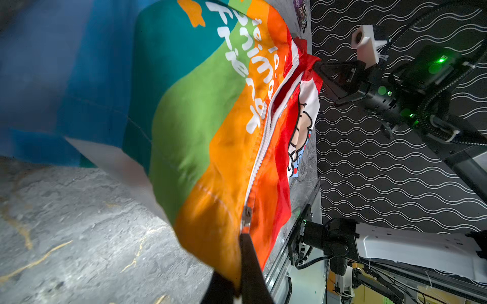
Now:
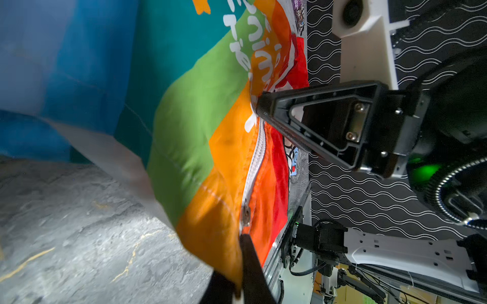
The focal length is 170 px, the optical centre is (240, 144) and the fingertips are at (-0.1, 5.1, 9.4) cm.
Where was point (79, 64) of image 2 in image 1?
[86, 85]
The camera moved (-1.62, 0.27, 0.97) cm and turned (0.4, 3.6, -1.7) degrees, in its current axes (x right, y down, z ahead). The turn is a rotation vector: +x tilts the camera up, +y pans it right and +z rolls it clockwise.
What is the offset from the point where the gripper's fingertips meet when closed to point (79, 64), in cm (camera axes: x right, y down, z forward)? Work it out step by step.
In image 1: (86, 85)
Lens distortion: small
Without the rotation = (86, 85) rotated by (-0.4, -3.6, 1.7) degrees = (68, 78)
Parallax in y = 78 - 64 = 14 px
Pixels from centre = 78 - 144 = -66 px
Depth = (focal length * move down - pixels from centre * move ahead) / parallax = (170 * 0.27 - (-66) * 0.97) / 14 = (45.9 - (-64.02)) / 14 = 109.92 / 14 = 7.9 cm
Right of the camera ≈ -7.5 cm
Down from the camera ≈ -3.5 cm
From the fingertips = (right, down, depth) - fingertips = (-7.5, -3.5, 7.9) - (-0.1, 5.1, 9.4) = (-7.4, -8.6, -1.5) cm
Between the fingers? no
